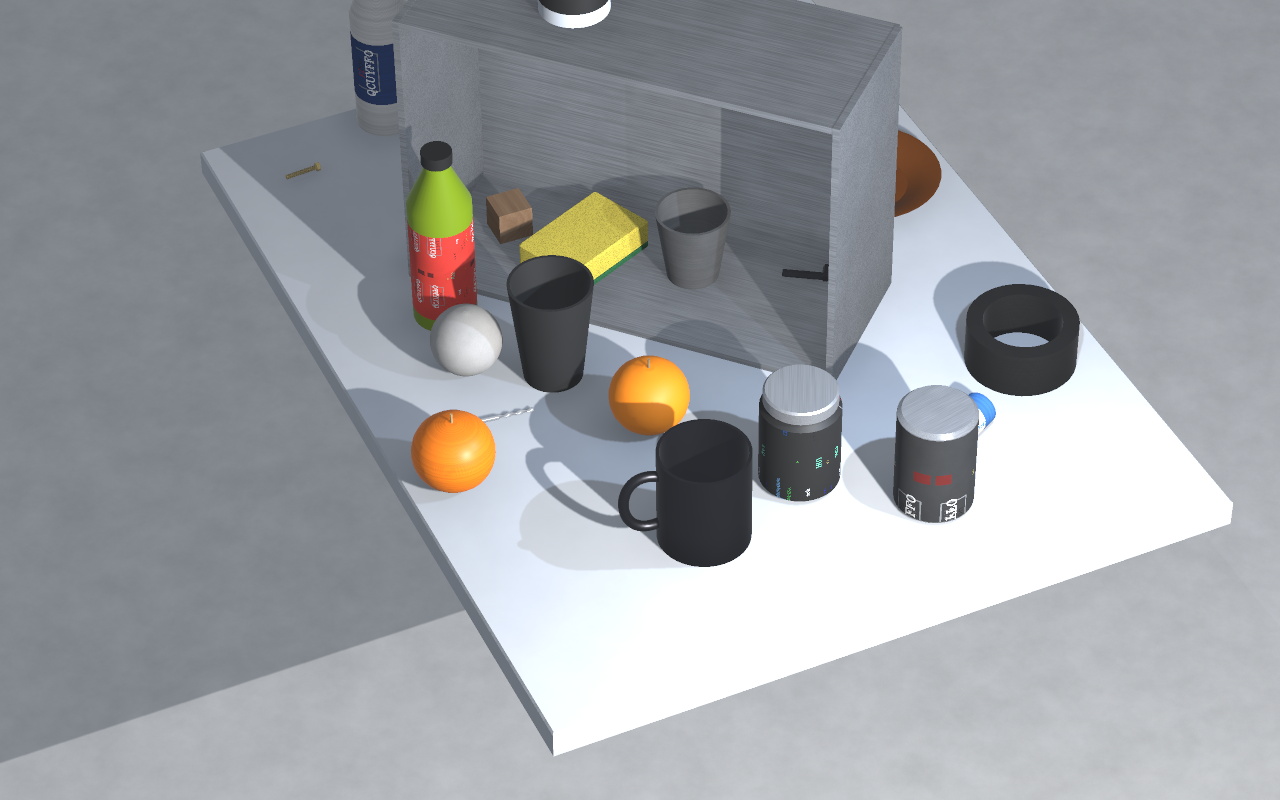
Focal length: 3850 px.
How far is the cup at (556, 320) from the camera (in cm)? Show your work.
Actual size ~ 12.9 cm
Opposite edges: (544, 255), (570, 388)
Size in the image = sqrt((570 - 544)**2 + (388 - 255)**2) = 136 px
Distance = focal length * actual size / size in the image = 3850 * 12.9 / 136 = 365.2 cm
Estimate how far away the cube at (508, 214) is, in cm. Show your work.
Actual size ~ 4.8 cm
Opposite edges: (502, 192), (516, 239)
Size in the image = sqrt((516 - 502)**2 + (239 - 192)**2) = 49 px
Distance = focal length * actual size / size in the image = 3850 * 4.8 / 49 = 377.1 cm
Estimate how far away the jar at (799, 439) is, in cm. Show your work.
Actual size ~ 12.6 cm
Opposite edges: (798, 501), (802, 365)
Size in the image = sqrt((802 - 798)**2 + (501 - 365)**2) = 136 px
Distance = focal length * actual size / size in the image = 3850 * 12.6 / 136 = 356.7 cm
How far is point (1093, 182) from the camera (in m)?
5.281
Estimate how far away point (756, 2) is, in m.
3.585
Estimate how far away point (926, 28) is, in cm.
554.6
